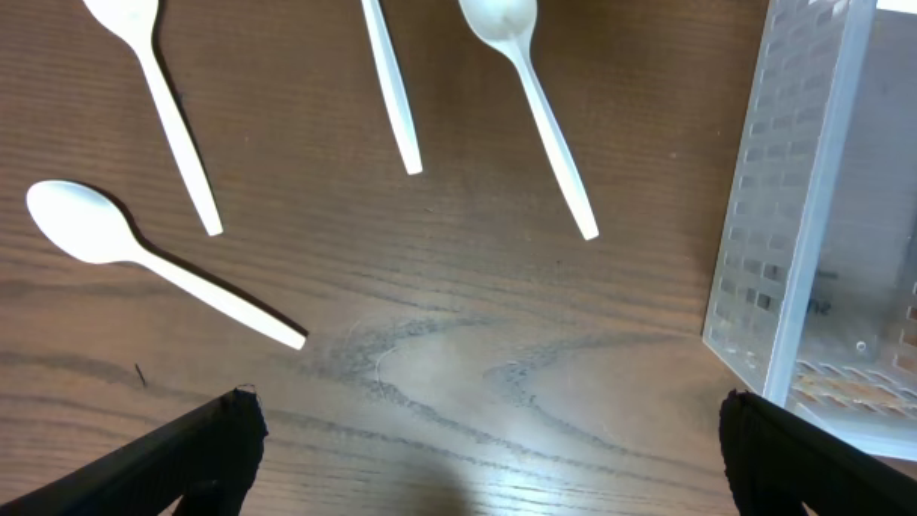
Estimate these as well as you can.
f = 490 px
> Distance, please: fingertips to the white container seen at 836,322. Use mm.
265 mm
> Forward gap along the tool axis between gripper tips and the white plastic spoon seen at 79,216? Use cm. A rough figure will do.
17 cm
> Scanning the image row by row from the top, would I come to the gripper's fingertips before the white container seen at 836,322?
no
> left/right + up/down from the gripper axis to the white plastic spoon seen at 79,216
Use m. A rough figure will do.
0.22 m to the left / 0.03 m down
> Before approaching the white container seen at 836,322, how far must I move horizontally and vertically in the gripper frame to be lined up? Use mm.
197 mm to the right / 86 mm down
